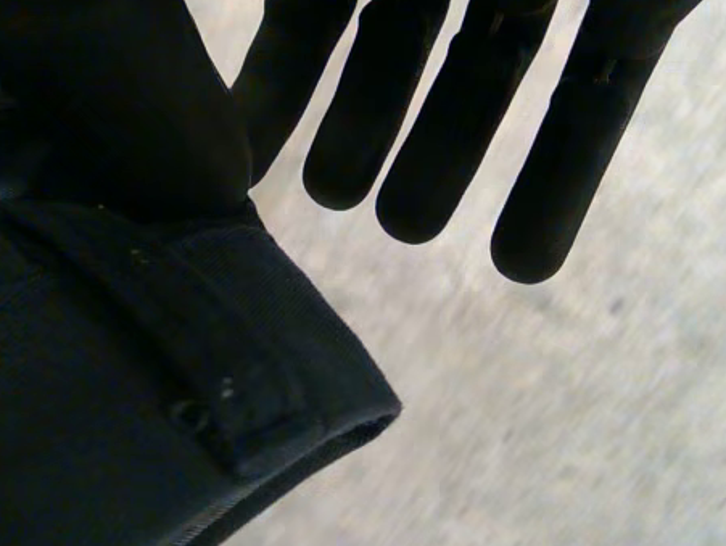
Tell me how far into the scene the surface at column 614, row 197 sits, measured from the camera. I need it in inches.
23.3 inches
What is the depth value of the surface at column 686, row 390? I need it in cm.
55.0 centimetres
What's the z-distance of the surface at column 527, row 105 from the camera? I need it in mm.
623 millimetres
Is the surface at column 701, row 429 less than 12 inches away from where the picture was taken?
nope
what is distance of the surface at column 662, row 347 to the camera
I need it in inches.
22.1 inches
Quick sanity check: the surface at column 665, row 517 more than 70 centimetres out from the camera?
nope
